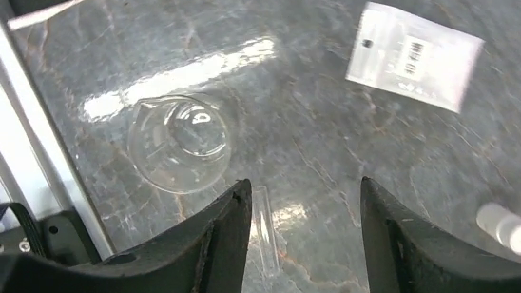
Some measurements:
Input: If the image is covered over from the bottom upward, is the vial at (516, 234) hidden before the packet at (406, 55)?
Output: Yes.
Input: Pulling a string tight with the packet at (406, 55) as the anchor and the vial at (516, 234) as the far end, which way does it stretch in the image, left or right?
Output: Right.
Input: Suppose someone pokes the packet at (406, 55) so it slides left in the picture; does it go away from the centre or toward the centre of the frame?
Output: Toward the centre.
